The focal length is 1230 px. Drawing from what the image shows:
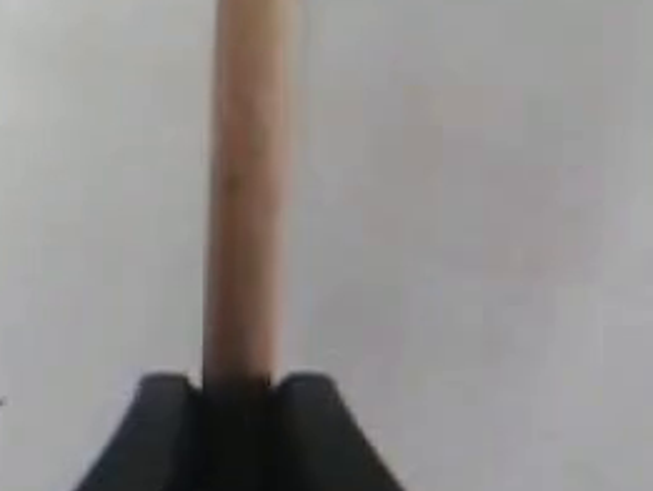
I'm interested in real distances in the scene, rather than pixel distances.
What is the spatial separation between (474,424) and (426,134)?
49 mm

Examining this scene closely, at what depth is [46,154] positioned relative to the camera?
180 millimetres

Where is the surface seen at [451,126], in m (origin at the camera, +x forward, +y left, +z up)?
(0.192, -0.019, 0.018)

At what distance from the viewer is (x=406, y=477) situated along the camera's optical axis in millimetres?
205

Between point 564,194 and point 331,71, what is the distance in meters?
0.043

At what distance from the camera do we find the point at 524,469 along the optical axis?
0.209m

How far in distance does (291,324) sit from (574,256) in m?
0.046

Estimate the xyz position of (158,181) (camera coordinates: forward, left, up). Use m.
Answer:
(0.185, 0.025, 0.010)

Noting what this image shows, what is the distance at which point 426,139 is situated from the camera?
192 millimetres

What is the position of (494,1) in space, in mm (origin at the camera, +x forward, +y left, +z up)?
(189, -25, 37)

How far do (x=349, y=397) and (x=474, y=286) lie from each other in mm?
26

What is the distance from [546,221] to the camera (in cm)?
20.0

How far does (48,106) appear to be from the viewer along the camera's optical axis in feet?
0.585

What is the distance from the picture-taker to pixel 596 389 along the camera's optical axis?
0.209m

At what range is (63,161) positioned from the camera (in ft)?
0.593

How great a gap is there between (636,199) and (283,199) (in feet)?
0.186

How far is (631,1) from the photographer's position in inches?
7.63

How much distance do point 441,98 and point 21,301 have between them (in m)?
0.071
